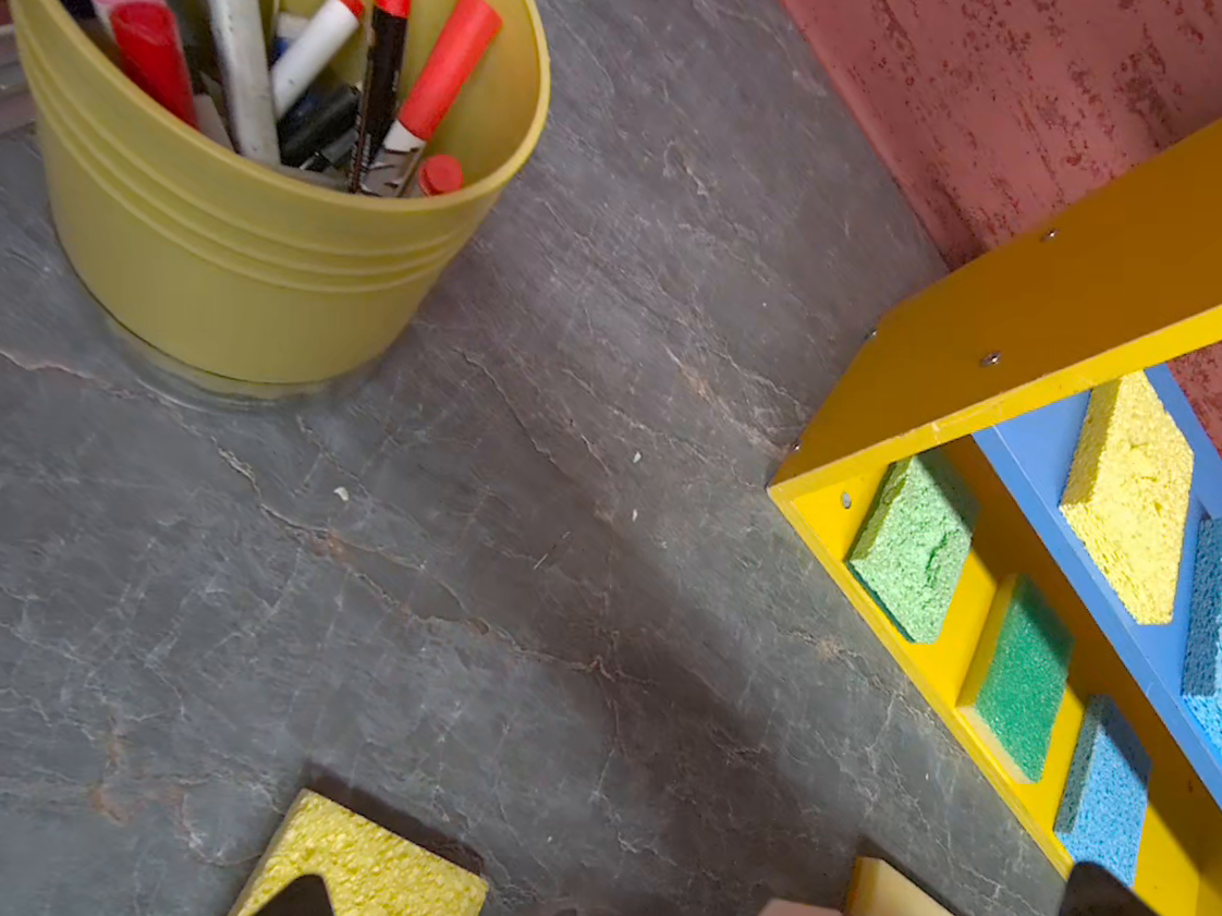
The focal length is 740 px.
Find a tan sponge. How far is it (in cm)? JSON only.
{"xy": [1131, 478], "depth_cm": 36.0}
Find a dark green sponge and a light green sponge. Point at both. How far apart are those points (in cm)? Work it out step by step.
Dark green sponge: at (1022, 655), depth: about 49.3 cm
Light green sponge: at (905, 564), depth: about 44.5 cm
Difference across the image: about 11.0 cm
Depth difference = 49.3 - 44.5 = 4.8 cm
Straight-line distance = sqrt(difference across the image^2 + depth difference^2) = sqrt(11.0^2 + 4.8^2) = 12.0 cm
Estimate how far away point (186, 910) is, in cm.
23.7
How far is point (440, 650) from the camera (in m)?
0.303
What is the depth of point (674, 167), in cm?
45.4
